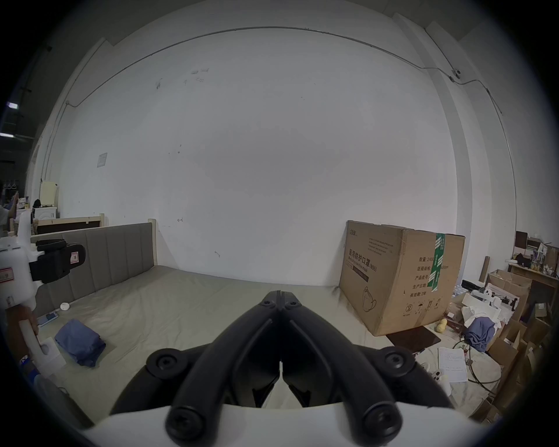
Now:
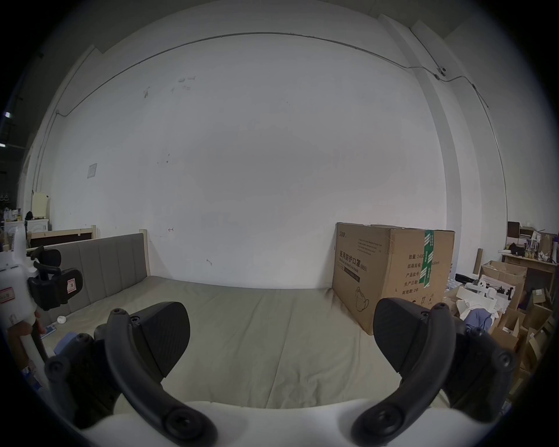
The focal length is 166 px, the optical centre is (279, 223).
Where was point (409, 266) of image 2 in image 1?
[418, 269]
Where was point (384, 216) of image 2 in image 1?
[395, 216]
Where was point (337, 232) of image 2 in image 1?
[348, 230]
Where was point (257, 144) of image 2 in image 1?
[271, 138]
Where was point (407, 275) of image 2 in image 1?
[416, 278]
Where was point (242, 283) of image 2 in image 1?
[249, 277]
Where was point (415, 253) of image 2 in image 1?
[425, 256]
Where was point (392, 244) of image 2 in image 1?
[403, 245]
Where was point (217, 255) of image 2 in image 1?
[225, 248]
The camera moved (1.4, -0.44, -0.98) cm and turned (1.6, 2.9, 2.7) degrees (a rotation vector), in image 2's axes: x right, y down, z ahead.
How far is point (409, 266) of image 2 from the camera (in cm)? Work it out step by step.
Same point in image 1: (418, 269)
Lens distortion: too large to triangulate
Depth by eye ≈ 56.1 cm
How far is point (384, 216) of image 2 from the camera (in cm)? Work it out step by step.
Same point in image 1: (395, 216)
Lens distortion: too large to triangulate
Depth by eye ≈ 116.7 cm
